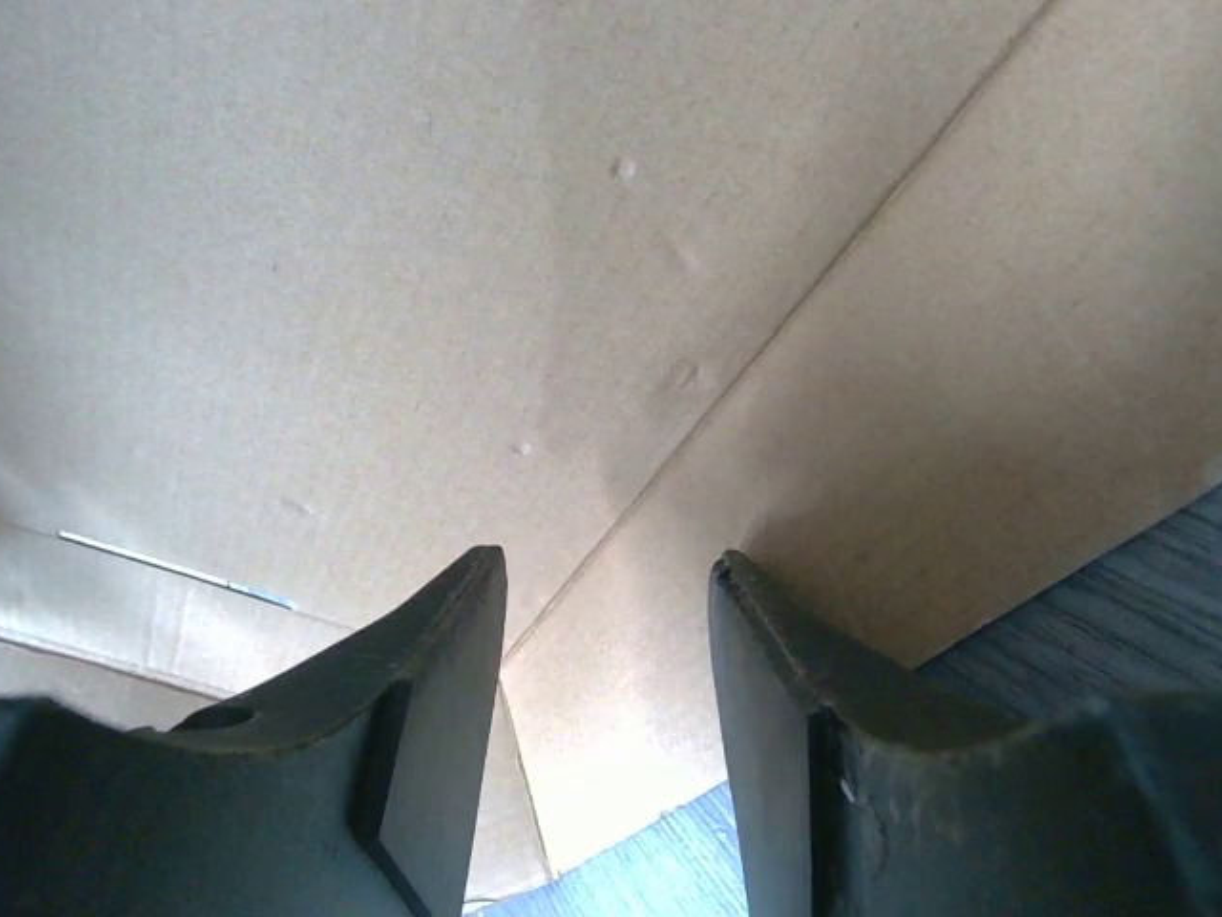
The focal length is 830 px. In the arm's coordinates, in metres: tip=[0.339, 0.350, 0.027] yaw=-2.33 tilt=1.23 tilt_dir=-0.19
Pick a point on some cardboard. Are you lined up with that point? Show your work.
Cardboard: pixel (1133, 285)
Going straight down, the gripper lands at: (666, 565)
Offset right in the image ≈ 0.083 m
Offset up in the image ≈ 0.036 m
Image right, in the arm's axes = (cos(yaw), sin(yaw)) = (cos(-2.33), sin(-2.33)) = (-0.688, -0.725)
Image up, in the arm's axes = (-sin(yaw), cos(yaw)) = (0.725, -0.688)
Move = offset right * image right + offset up * image up = 0.083 * (-0.688, -0.725) + 0.036 * (0.725, -0.688) = (-0.031, -0.085) m
Goal = tip + move = (0.339, 0.350) + (-0.031, -0.085) = (0.308, 0.265) m
Distance to move = sqrt((-0.031)^2 + (-0.085)^2) = 0.090 m
Lined up (within 0.02 m)? 0.090 >= 0.02, so no
